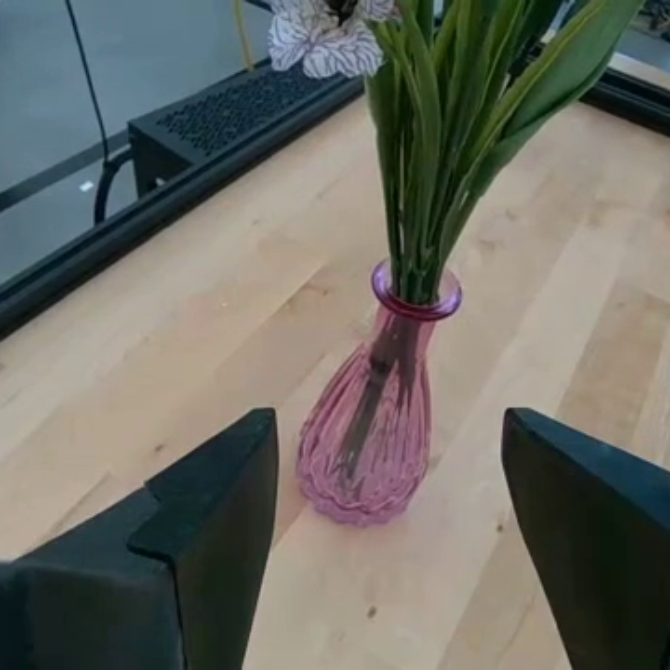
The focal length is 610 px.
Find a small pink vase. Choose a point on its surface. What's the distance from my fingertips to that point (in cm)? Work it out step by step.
Where the fingertips would meet: pixel (392, 445), depth ~ 11.0 cm
Small pink vase: pixel (378, 419), depth ~ 27.7 cm
Forward = object depth - fingertip depth = 27.7 - 11.0 = 16.7 cm
Right of the fingertips ~ 0.9 cm
Down from the fingertips ~ 1.7 cm
Total distance = sqrt(forward**2 + right**2 + down**2) = sqrt(16.7**2 + 0.9**2 + 1.7**2) = 16.8 cm
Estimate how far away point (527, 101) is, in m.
0.184
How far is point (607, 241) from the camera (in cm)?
52.6
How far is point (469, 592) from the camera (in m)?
0.305
